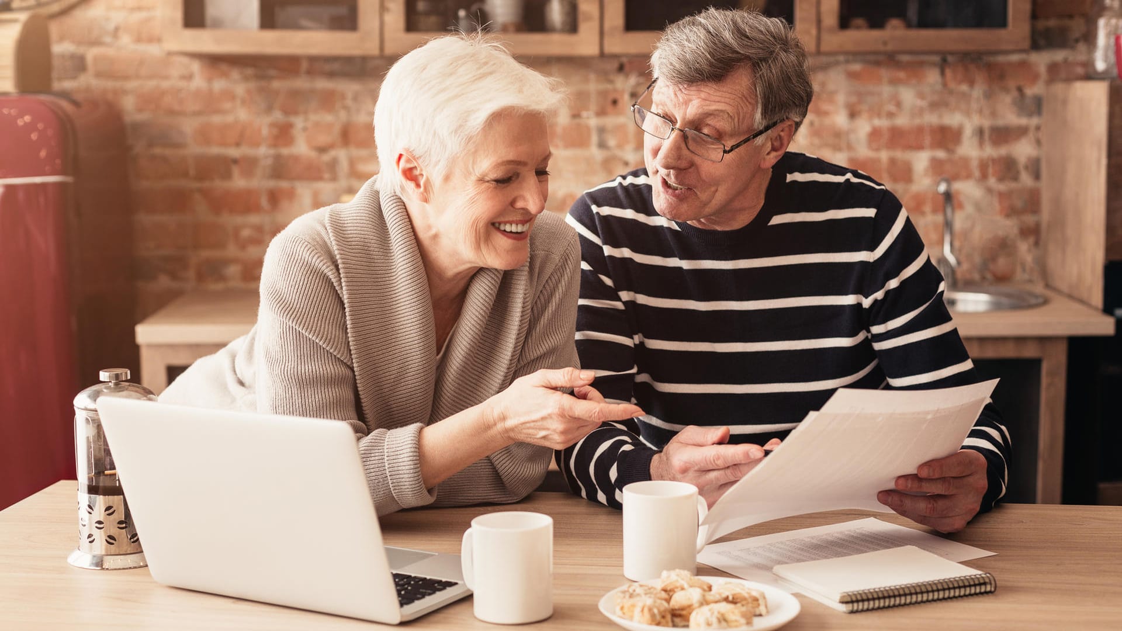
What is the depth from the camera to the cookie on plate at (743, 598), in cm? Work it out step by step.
Edge pixels: (713, 586), (768, 611)
Physical size across the view ≈ 5.7 cm
Size in the image = sqrt((768 - 713)^2 + (611 - 586)^2) = 60 px
Focal length ≈ 1110 px
Depth = focal length * physical size / size in the image = 1110 * 5.7 / 60 = 105.5 cm
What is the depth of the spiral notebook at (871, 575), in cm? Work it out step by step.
Edge pixels: (773, 568), (995, 588)
Physical size across the view ≈ 23.3 cm
Size in the image = sqrt((995 - 773)^2 + (588 - 568)^2) = 223 px
Depth = focal length * physical size / size in the image = 1110 * 23.3 / 223 = 116.0 cm
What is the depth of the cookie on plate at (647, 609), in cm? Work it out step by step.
Edge pixels: (616, 607), (670, 613)
Physical size across the view ≈ 5.1 cm
Size in the image = sqrt((670 - 616)^2 + (613 - 607)^2) = 54 px
Depth = focal length * physical size / size in the image = 1110 * 5.1 / 54 = 104.8 cm
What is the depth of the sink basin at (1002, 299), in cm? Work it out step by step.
Edge pixels: (944, 299), (1047, 299)
Physical size across the view ≈ 27.5 cm
Size in the image = 1047 - 944 = 103 px
Depth = focal length * physical size / size in the image = 1110 * 27.5 / 103 = 296.4 cm
